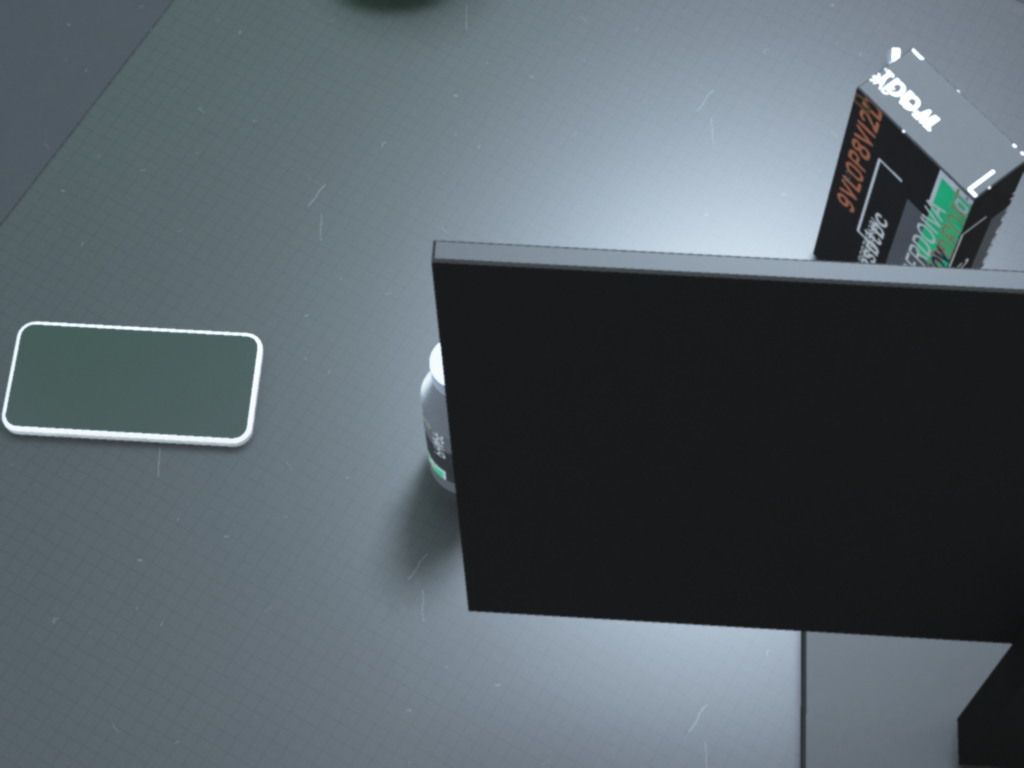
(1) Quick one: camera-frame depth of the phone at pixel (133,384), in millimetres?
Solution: About 1133 mm
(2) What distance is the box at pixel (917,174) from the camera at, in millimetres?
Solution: About 1011 mm
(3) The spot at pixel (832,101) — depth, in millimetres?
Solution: About 1217 mm
